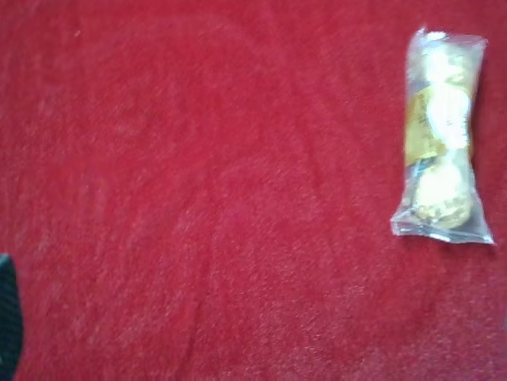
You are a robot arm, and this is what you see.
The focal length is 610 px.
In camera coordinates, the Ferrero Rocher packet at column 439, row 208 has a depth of 33 cm.
